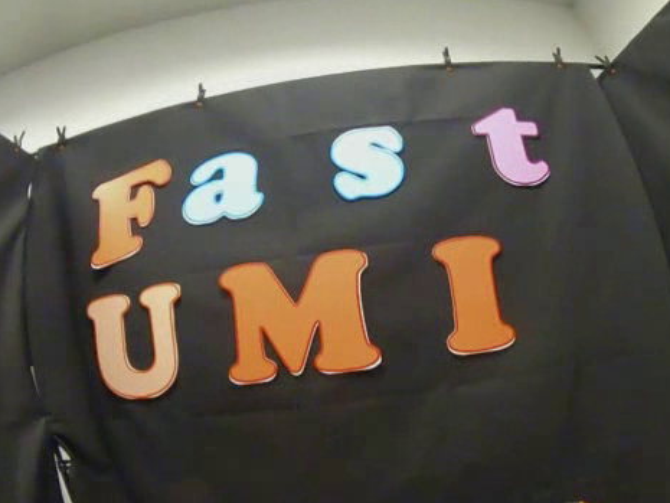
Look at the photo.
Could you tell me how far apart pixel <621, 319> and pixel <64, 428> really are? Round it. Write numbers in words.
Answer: six feet
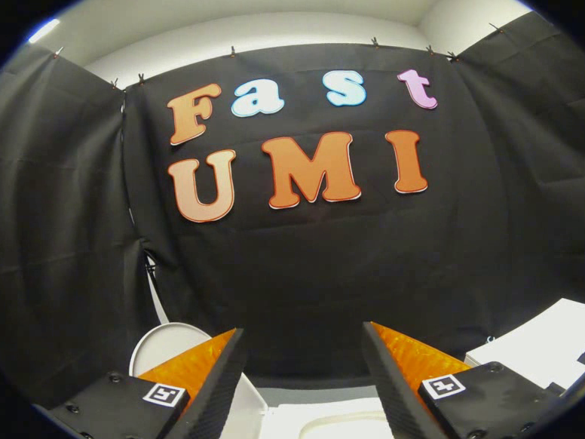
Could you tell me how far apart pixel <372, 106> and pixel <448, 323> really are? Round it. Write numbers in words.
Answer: five feet
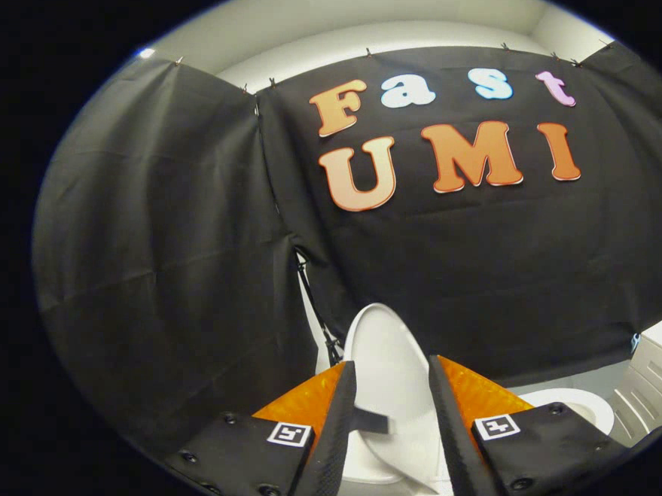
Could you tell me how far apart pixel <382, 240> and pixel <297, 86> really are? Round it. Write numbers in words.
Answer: four feet
